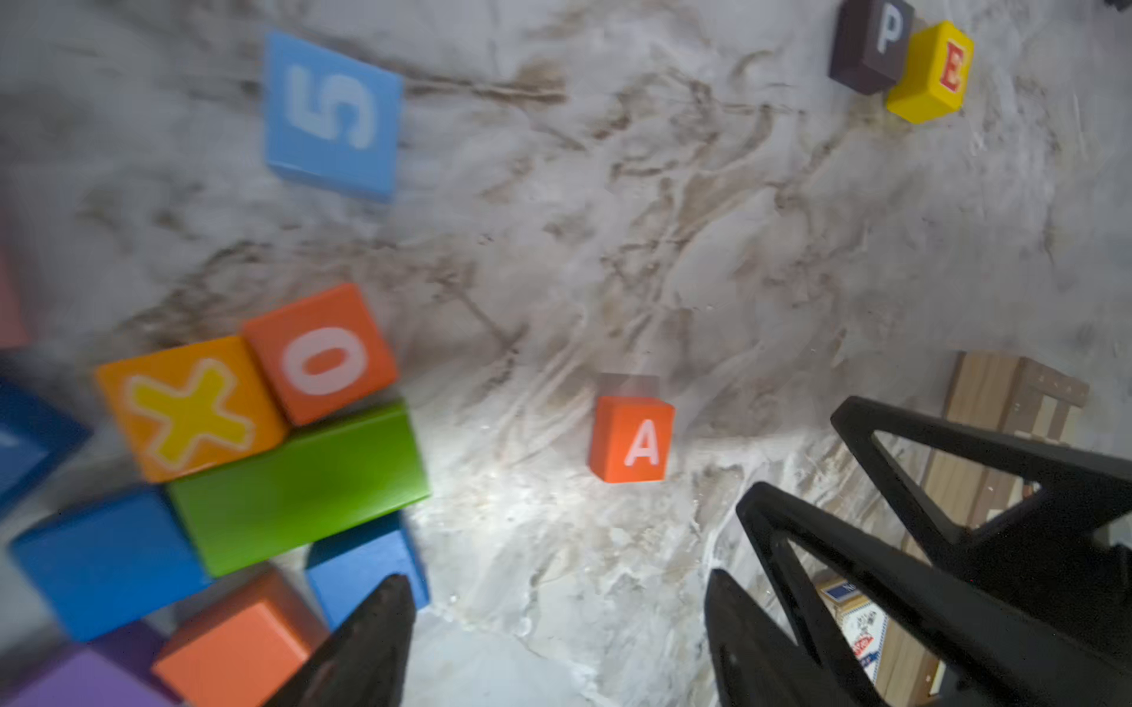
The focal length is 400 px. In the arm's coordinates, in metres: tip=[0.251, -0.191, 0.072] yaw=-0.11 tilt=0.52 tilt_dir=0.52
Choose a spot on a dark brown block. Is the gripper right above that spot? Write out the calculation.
Dark brown block: at (874, 23)
Going straight down, the gripper lands at: (491, 483)
Error right in the image: about 0.166 m
Error up in the image: about 0.172 m
Image right, in the arm's axes = (cos(yaw), sin(yaw)) = (cos(-0.11), sin(-0.11)) = (0.994, -0.110)
Image up, in the arm's axes = (-sin(yaw), cos(yaw)) = (0.110, 0.994)
Move = error right * image right + error up * image up = 0.166 * (0.994, -0.110) + 0.172 * (0.110, 0.994) = (0.184, 0.153) m
New position = tip + move = (0.251, -0.191) + (0.184, 0.153) = (0.435, -0.038) m
Length of the move = sqrt(0.184^2 + 0.153^2) = 0.239 m
Lined up (within 0.02 m)? 0.239 >= 0.02, so no
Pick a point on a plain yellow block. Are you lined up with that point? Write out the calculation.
Plain yellow block: at (929, 92)
Going straight down, the gripper lands at: (491, 483)
Error right in the image: about 0.206 m
Error up in the image: about 0.152 m
Image right, in the arm's axes = (cos(yaw), sin(yaw)) = (cos(-0.11), sin(-0.11)) = (0.994, -0.110)
Image up, in the arm's axes = (-sin(yaw), cos(yaw)) = (0.110, 0.994)
Move = error right * image right + error up * image up = 0.206 * (0.994, -0.110) + 0.152 * (0.110, 0.994) = (0.221, 0.128) m
New position = tip + move = (0.251, -0.191) + (0.221, 0.128) = (0.472, -0.063) m
Length of the move = sqrt(0.221^2 + 0.128^2) = 0.255 m
Lined up (within 0.02 m)? 0.255 >= 0.02, so no
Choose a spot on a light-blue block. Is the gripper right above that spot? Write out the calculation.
Light-blue block: at (332, 106)
Going straight down, the gripper lands at: (491, 483)
Error right in the image: about -0.041 m
Error up in the image: about 0.109 m
Image right, in the arm's axes = (cos(yaw), sin(yaw)) = (cos(-0.11), sin(-0.11)) = (0.994, -0.110)
Image up, in the arm's axes = (-sin(yaw), cos(yaw)) = (0.110, 0.994)
Move = error right * image right + error up * image up = -0.041 * (0.994, -0.110) + 0.109 * (0.110, 0.994) = (-0.029, 0.113) m
New position = tip + move = (0.251, -0.191) + (-0.029, 0.113) = (0.222, -0.078) m
Length of the move = sqrt((-0.029)^2 + 0.113^2) = 0.117 m
Lined up (within 0.02 m)? 0.117 >= 0.02, so no
